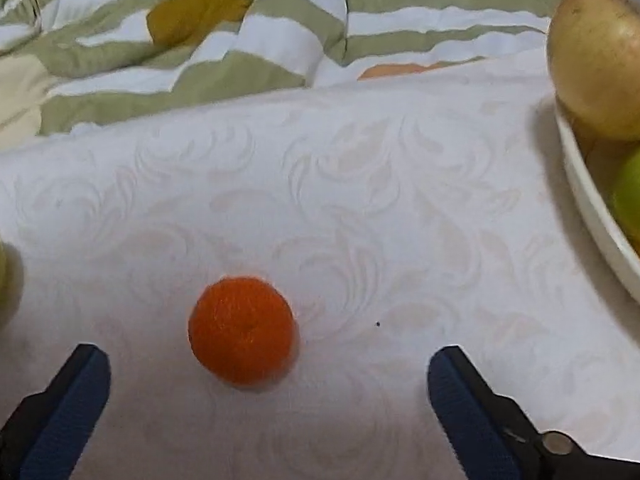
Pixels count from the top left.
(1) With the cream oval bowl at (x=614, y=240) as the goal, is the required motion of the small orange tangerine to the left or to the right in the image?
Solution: right
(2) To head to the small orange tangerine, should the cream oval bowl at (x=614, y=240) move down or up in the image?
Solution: down
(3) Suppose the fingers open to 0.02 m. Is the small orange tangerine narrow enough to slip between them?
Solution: No.
